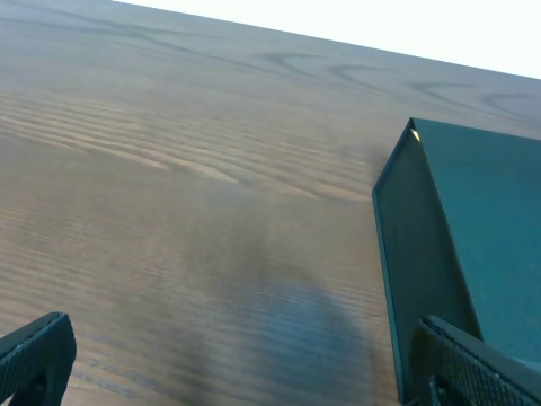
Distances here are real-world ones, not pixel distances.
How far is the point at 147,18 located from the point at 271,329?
1.621 feet

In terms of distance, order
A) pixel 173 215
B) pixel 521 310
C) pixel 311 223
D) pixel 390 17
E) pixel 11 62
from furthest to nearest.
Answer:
pixel 390 17, pixel 11 62, pixel 311 223, pixel 173 215, pixel 521 310

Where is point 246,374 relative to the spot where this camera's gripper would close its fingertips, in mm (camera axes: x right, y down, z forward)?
(-5, 67, 119)

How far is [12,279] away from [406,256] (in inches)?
10.24

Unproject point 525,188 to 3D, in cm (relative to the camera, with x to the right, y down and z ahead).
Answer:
(15.9, -0.9, 24.1)

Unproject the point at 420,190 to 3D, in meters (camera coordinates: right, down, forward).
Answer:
(0.098, -0.008, 0.248)

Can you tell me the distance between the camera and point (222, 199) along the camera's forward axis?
305mm

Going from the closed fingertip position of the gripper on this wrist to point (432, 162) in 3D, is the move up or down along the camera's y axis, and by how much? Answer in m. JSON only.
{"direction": "up", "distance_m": 0.060}

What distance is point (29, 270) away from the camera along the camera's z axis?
0.23 metres

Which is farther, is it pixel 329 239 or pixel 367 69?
pixel 367 69

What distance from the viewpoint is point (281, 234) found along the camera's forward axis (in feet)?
0.95

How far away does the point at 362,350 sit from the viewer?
0.24 metres

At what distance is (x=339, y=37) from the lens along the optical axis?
582 millimetres

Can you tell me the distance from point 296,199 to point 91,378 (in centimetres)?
20.2

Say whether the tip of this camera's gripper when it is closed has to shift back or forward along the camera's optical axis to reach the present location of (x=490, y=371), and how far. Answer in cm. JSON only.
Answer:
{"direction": "back", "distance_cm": 2.5}

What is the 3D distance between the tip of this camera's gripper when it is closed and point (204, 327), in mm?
144

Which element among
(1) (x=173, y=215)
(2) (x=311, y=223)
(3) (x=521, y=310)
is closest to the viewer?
(3) (x=521, y=310)

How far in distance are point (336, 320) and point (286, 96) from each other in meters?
0.28

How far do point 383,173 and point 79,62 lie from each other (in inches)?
14.29

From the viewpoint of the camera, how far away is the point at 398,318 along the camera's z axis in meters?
0.25

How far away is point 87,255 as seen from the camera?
24.6cm

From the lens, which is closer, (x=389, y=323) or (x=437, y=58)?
(x=389, y=323)

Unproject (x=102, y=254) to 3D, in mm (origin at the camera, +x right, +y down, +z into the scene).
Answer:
(-119, 36, 249)

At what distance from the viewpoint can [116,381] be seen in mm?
196

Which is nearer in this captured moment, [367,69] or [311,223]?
[311,223]

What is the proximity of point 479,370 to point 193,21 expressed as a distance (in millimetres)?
582

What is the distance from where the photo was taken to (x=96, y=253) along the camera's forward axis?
24.9 cm
